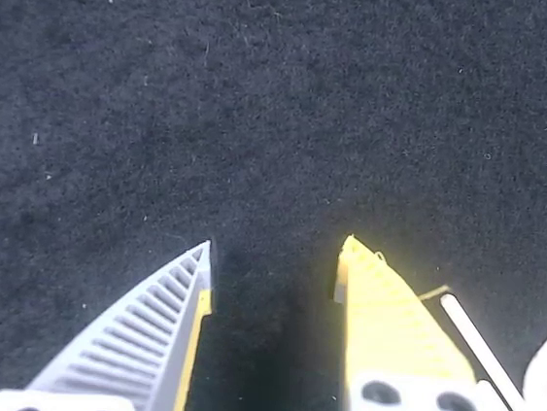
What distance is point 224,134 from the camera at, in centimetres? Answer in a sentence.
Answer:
Looking through the camera, point 224,134 is about 14.4 centimetres away.
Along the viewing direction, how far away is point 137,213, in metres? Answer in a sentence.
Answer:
The camera is separated from point 137,213 by 0.135 metres.
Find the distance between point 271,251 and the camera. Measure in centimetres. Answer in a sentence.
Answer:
Measured from the camera, point 271,251 is 14.9 centimetres away.
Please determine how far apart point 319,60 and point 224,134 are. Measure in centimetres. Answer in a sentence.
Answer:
Measured point to point, point 319,60 and point 224,134 are 4.4 centimetres apart.
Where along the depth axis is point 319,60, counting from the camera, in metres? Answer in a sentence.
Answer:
Point 319,60 sits 0.156 metres from the camera.
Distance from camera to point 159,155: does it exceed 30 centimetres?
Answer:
no
